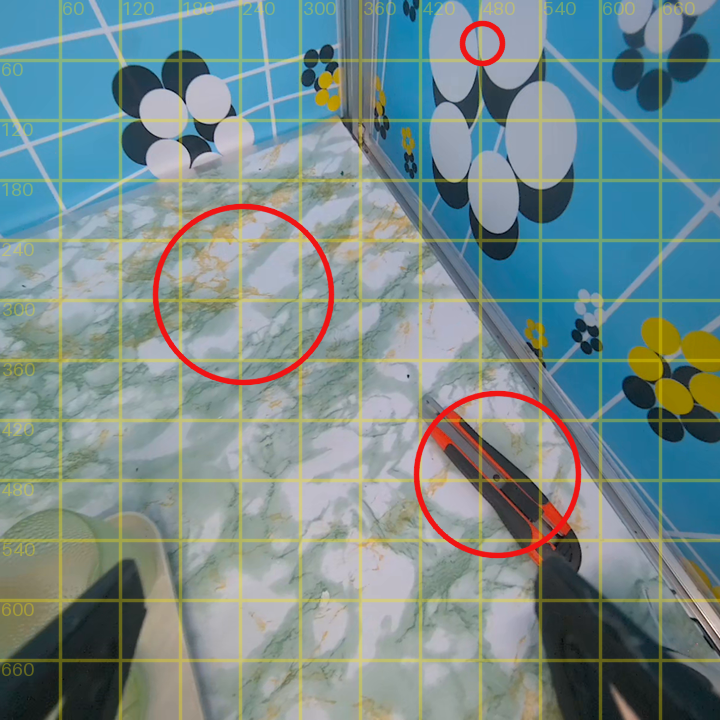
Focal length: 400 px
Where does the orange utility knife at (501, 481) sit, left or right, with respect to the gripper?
Right
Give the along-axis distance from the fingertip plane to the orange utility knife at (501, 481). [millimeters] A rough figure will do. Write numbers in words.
One hundred eighty-seven millimetres
